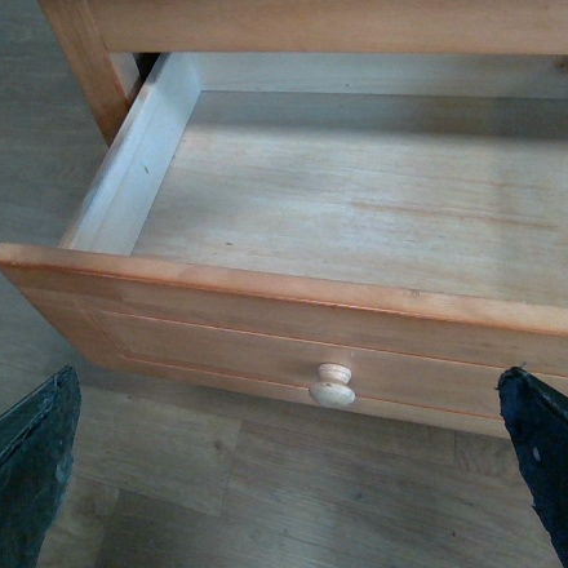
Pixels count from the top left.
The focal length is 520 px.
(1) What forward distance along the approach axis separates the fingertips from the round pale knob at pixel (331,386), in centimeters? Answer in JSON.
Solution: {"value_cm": 12.7}
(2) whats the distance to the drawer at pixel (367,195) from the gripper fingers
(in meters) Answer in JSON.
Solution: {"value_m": 0.317}
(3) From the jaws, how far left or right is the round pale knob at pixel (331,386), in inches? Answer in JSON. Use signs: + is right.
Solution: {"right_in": 1.6}
